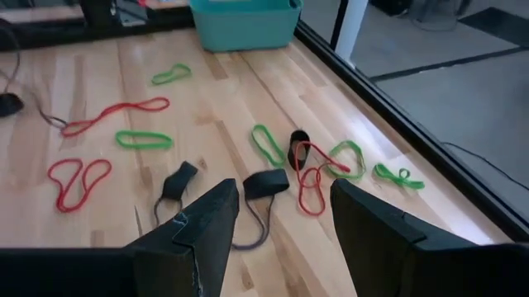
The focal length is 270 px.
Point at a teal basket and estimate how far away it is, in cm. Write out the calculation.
Position in the image: (240, 25)
Endpoints: (196, 25), (295, 25)
Size in pixels = 295 − 196 = 99 px
Physical size ≈ 17.9 cm
Distance = focal length × physical size / size in pixels = 270 × 17.9 / 99 = 48.8 cm
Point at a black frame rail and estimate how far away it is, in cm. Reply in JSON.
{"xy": [39, 34], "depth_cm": 47.1}
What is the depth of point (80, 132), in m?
0.351
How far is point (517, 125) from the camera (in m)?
1.674
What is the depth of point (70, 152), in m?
0.328
